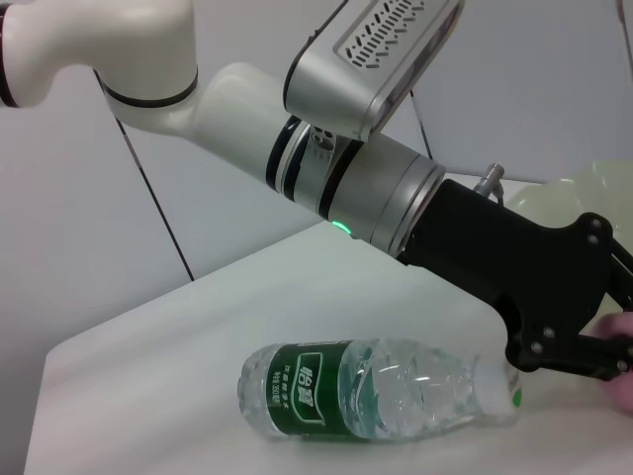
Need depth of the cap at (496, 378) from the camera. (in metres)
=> It's 0.325 m away.
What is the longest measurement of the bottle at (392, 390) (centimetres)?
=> 17.9 cm, roughly.
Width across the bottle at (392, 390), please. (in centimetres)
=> Just about 5.7 cm.
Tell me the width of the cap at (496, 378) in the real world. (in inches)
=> Roughly 1.0 in.
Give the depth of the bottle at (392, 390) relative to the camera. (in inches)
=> Estimated at 13.7 in.
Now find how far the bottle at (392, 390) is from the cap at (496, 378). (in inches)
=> Looks like 2.3 in.
